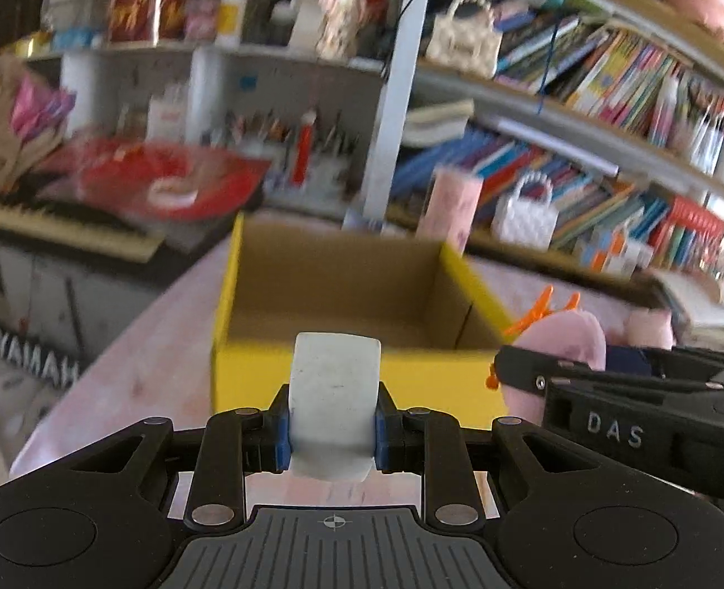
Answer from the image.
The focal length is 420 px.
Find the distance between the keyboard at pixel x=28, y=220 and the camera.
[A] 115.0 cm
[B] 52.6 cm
B
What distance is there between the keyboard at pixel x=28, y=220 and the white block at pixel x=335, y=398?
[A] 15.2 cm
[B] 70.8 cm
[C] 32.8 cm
B
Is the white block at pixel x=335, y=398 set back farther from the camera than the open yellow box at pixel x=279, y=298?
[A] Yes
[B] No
B
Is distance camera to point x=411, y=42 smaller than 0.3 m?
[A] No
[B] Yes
A
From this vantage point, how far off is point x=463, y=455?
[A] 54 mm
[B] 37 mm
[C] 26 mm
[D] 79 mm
D
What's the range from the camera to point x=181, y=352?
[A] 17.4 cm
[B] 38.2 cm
B
